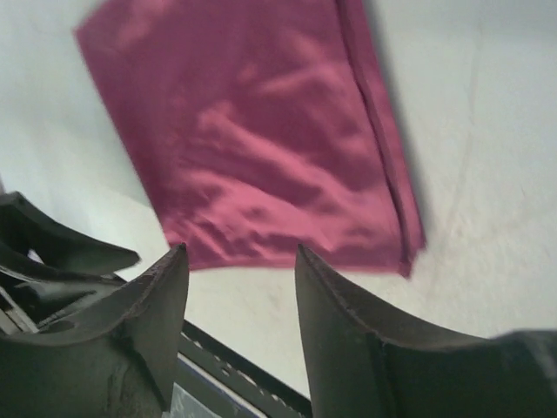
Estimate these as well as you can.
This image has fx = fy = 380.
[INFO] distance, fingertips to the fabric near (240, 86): 149 mm.
